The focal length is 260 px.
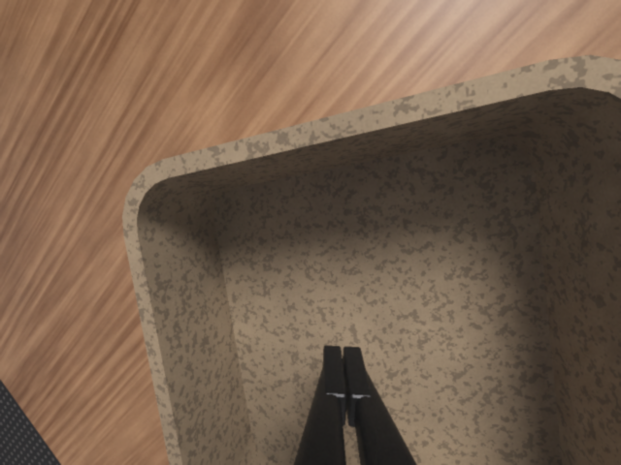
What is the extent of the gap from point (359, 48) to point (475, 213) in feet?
0.295

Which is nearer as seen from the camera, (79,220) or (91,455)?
(79,220)

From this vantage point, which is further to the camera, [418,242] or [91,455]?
[91,455]

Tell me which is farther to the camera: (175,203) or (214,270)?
(214,270)

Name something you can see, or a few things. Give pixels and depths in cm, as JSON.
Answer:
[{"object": "bin", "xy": [399, 269], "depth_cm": 12.1}]

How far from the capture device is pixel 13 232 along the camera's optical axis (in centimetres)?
19.4

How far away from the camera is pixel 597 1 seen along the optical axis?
0.313ft

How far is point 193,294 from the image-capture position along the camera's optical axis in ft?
0.400

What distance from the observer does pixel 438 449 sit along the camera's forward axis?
124 mm

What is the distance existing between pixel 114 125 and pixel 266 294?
140 millimetres

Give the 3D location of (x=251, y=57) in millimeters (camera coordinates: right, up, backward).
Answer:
(-30, 89, -132)

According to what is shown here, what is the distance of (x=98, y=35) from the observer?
0.509 ft

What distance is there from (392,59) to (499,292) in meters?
0.112

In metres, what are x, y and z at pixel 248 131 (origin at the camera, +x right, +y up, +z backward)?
(-0.032, 0.053, -0.136)

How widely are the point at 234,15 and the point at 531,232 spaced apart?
0.172 metres

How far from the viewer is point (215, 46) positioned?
136 millimetres

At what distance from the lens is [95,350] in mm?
183

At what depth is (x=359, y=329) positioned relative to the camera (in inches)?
5.06
